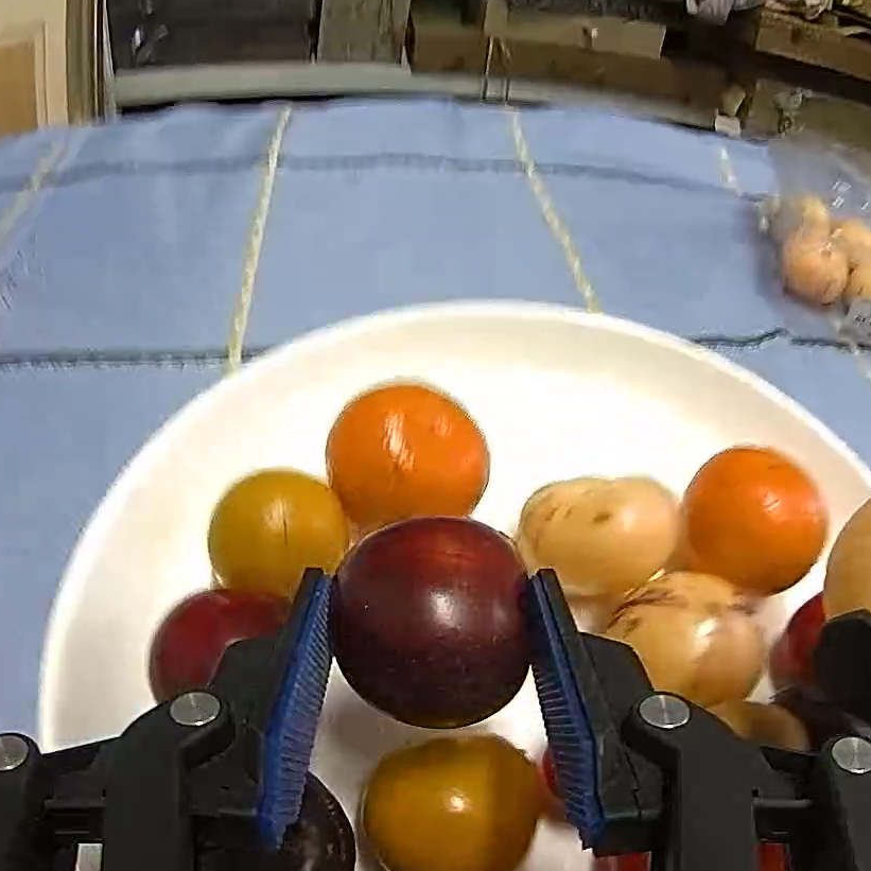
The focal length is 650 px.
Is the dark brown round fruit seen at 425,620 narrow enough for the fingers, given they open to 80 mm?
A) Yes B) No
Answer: A
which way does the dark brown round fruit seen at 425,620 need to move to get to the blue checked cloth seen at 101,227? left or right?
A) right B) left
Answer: B
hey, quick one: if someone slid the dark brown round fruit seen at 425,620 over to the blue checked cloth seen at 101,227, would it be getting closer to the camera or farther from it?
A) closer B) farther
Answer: B
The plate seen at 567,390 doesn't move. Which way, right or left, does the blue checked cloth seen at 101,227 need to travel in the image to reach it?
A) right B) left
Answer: A
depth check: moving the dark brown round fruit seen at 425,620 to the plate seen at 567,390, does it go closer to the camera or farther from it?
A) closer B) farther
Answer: B
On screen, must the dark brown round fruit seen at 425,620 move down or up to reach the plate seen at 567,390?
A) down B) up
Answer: B
